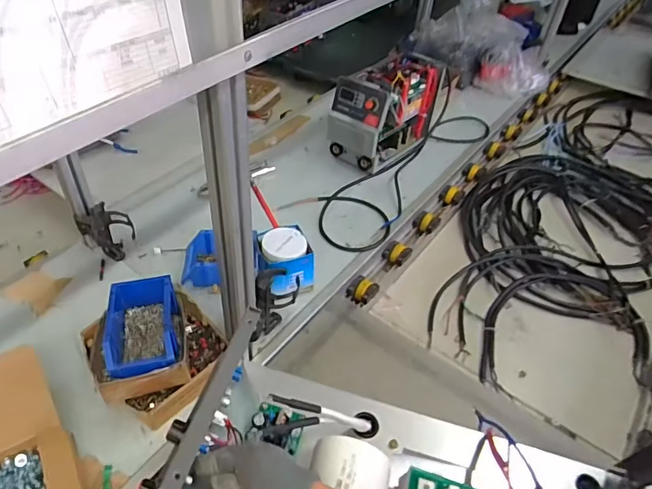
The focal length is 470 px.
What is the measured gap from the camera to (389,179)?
1267mm

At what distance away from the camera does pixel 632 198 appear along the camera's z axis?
1481mm

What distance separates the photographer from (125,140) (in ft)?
4.330

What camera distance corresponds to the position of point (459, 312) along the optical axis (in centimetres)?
106.5

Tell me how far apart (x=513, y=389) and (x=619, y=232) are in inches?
26.69

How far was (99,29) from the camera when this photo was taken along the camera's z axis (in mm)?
341

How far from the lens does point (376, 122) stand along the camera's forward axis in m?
1.177

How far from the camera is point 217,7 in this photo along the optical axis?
16.33 inches

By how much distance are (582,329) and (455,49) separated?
1.105 metres

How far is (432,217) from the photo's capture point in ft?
4.015

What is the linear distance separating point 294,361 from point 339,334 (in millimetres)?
105

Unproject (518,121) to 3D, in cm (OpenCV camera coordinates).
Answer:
(66.6, -42.7, 170.2)

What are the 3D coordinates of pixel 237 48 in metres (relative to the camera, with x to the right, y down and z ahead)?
(-0.085, -0.188, 0.444)

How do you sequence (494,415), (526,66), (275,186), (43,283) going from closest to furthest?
1. (494,415)
2. (43,283)
3. (275,186)
4. (526,66)

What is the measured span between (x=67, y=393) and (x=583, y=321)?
1057mm

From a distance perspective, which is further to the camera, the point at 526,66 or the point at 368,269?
the point at 526,66

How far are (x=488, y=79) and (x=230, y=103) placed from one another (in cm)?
145.4

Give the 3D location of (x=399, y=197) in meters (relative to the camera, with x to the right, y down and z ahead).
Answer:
(0.183, -0.120, 1.218)

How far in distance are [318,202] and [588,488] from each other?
0.801 metres

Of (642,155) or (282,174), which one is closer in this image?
(282,174)

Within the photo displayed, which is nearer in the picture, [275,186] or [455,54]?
[275,186]

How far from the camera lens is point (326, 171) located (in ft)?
4.176

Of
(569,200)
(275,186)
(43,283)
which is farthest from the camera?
(569,200)
